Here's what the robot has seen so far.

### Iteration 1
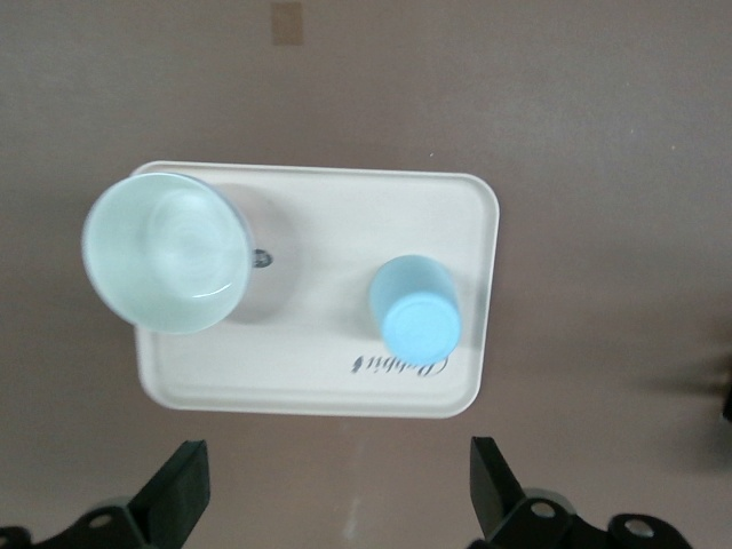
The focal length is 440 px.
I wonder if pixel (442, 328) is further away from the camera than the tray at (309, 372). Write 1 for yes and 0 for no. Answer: 0
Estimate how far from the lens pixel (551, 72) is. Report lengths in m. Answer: The depth is 0.344 m.
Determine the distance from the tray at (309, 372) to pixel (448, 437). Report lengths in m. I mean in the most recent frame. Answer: Looks like 0.149 m.

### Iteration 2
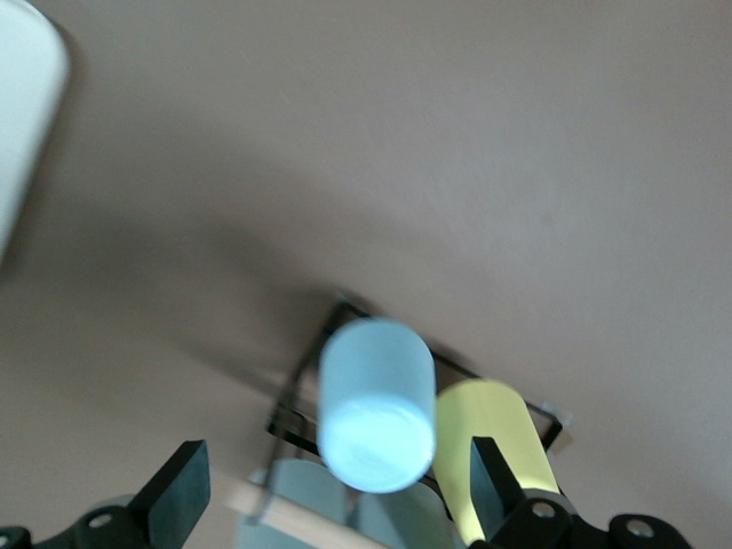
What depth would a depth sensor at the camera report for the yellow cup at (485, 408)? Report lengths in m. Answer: I'd say 0.284 m.
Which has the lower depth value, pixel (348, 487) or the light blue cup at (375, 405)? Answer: Pretty sure it's the light blue cup at (375, 405).
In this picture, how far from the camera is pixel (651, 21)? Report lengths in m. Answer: It's about 0.327 m away.
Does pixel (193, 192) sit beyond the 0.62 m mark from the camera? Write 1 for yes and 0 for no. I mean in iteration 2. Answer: 0

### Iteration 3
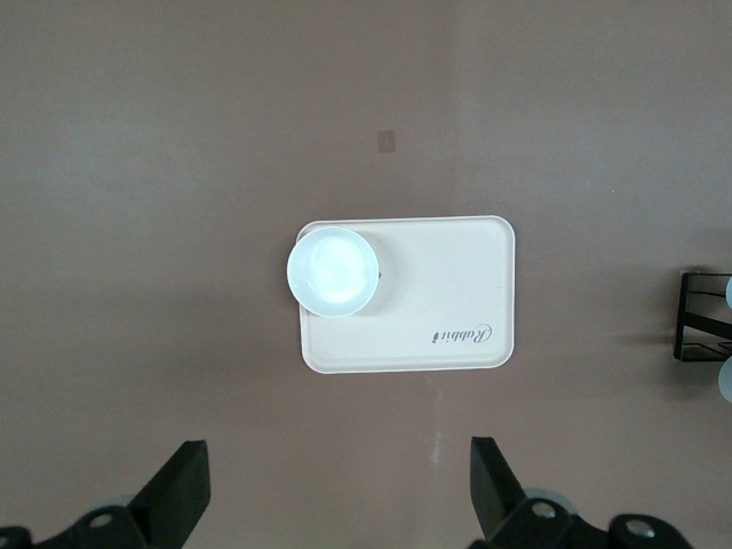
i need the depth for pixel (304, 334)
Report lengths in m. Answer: Approximately 0.641 m.
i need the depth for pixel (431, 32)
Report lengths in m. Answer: Approximately 0.586 m.
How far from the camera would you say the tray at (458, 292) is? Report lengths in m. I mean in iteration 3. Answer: Maybe 0.634 m.
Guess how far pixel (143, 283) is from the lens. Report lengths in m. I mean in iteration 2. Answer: Somewhere near 0.360 m.
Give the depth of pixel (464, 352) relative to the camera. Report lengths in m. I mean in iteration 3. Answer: I'd say 0.646 m.
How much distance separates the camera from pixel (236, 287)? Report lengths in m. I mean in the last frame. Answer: Roughly 0.633 m from the viewpoint.
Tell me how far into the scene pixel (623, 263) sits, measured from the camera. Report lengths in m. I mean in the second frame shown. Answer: 0.369 m, roughly.
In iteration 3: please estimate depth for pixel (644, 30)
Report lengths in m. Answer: I'd estimate 0.587 m.
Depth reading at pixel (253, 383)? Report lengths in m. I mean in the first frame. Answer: That's 0.407 m.
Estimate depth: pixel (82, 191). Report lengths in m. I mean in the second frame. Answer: Depth: 0.341 m.
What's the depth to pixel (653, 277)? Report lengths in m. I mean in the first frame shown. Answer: Around 0.389 m.
